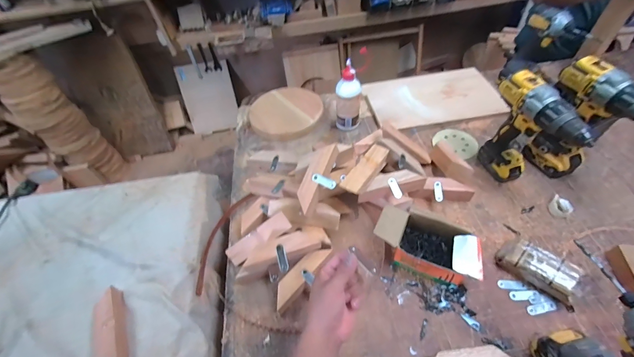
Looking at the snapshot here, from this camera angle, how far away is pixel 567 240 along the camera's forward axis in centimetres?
62.3

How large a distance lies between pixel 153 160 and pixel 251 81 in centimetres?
89.8

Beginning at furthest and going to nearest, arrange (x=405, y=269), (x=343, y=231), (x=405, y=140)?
(x=405, y=140) → (x=343, y=231) → (x=405, y=269)

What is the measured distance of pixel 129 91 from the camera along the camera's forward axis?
182.0 centimetres

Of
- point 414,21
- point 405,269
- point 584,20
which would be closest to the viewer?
point 405,269

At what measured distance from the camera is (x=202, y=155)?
208.2 centimetres

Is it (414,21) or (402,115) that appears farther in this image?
(414,21)

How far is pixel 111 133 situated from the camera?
190.5 cm

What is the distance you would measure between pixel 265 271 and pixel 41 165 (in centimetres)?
184.0

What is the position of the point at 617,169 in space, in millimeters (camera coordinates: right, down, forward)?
(762, -22, 738)

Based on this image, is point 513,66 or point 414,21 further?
point 414,21

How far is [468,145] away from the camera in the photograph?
0.81m

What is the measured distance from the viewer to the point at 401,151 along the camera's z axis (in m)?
0.72

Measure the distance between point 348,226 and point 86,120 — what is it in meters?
1.76

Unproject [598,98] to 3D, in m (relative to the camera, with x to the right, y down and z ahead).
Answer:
(0.567, -0.161, 0.585)

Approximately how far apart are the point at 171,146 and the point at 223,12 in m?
0.99

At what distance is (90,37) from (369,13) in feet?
5.00

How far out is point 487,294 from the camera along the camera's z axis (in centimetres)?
57.1

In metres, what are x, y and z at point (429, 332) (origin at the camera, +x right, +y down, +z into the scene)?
(0.208, 0.284, 0.537)

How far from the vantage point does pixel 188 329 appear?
0.57 m

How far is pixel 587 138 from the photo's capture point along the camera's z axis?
527mm

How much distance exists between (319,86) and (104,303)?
1773 millimetres
